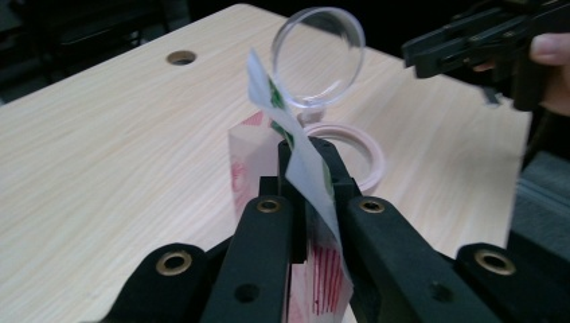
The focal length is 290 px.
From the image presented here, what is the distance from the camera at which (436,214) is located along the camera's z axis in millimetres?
317

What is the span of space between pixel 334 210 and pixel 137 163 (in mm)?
319

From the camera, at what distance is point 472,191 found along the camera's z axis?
34.2 centimetres

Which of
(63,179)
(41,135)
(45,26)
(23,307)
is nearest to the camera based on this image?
(23,307)

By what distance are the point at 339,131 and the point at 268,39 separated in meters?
0.364

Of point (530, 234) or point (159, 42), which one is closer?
point (159, 42)

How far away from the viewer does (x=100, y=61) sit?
3.361 ft

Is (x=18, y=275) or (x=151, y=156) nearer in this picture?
(x=18, y=275)

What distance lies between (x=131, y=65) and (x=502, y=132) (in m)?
0.575

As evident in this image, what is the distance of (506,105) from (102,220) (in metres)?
0.581

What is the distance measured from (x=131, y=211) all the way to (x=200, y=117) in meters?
0.155

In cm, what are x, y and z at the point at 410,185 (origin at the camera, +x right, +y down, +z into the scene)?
(14.8, 2.8, 34.3)

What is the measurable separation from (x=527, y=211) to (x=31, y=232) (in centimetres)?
149.2

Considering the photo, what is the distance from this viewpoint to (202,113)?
0.402 meters

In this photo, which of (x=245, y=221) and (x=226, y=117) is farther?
(x=226, y=117)

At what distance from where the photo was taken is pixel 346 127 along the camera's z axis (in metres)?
0.263

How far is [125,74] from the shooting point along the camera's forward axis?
45.2 cm

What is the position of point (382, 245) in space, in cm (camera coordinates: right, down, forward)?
(2.1, 1.8, 6.2)

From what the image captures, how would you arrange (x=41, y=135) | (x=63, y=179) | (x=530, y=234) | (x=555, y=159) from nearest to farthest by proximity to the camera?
(x=63, y=179) → (x=41, y=135) → (x=530, y=234) → (x=555, y=159)

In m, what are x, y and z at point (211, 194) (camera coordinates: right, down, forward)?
(-0.079, 0.036, 0.316)

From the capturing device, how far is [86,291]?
245mm

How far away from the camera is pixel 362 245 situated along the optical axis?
6.8 centimetres

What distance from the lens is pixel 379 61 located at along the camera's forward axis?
52.7 centimetres
